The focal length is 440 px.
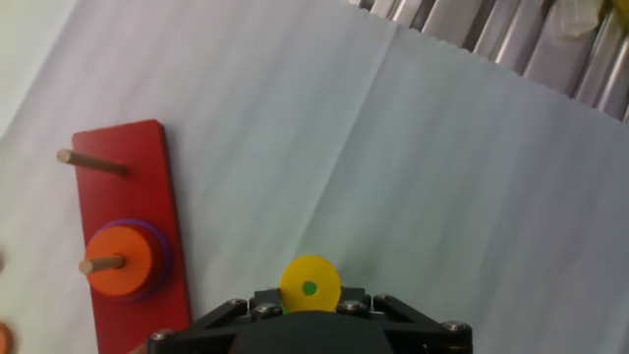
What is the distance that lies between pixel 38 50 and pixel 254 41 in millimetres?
153

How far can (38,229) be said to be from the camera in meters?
0.301

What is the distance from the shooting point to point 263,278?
296mm

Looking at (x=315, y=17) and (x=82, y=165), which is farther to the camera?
(x=315, y=17)

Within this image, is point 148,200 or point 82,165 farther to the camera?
point 148,200

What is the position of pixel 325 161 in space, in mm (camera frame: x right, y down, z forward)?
(6, -8, 306)

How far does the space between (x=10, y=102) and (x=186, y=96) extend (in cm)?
12.3

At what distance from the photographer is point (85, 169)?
0.961 feet

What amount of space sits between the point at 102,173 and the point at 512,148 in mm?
276

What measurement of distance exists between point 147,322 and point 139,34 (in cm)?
19.7

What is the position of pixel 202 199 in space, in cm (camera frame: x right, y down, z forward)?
(-7.8, 1.8, 30.3)

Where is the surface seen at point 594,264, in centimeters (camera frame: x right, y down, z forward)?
(18.5, 6.1, 29.8)

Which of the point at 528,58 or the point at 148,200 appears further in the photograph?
the point at 528,58

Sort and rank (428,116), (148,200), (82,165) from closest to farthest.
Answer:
(82,165), (148,200), (428,116)

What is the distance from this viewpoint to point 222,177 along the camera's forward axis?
30.5cm

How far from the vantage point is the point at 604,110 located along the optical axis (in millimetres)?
311

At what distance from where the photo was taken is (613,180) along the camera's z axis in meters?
0.305

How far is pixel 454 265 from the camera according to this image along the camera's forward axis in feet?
0.975

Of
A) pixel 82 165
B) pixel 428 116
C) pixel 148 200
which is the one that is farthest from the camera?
pixel 428 116

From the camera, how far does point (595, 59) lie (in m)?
0.316

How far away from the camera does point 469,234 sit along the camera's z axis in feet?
0.984

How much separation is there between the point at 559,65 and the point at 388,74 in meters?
0.121

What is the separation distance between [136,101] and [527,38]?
28.0 centimetres
